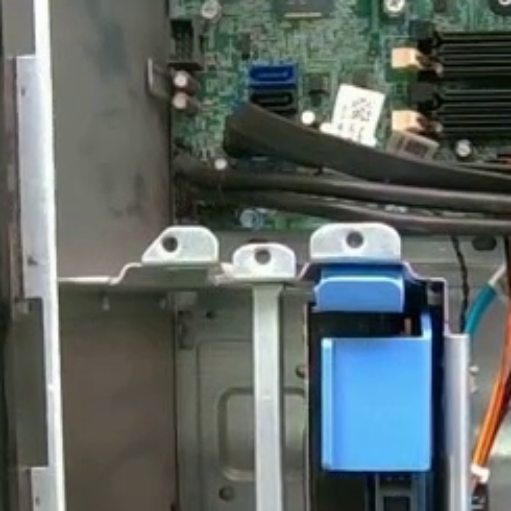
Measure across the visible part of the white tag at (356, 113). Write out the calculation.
Real size ≈ 1.8 cm
Edges: (332, 108), (381, 120)
Size in the image = sqrt((381 - 332)^2 + (120 - 108)^2) = 50 px
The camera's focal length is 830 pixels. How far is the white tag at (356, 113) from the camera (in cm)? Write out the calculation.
Depth = focal length * real size / size in the image = 830 * 1.8 / 50 = 29.9 cm
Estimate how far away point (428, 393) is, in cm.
16.2
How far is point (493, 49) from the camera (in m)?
0.29
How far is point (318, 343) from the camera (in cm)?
16.2
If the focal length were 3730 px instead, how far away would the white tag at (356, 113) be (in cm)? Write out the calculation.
Depth = focal length * real size / size in the image = 3730 * 1.8 / 50 = 134.3 cm
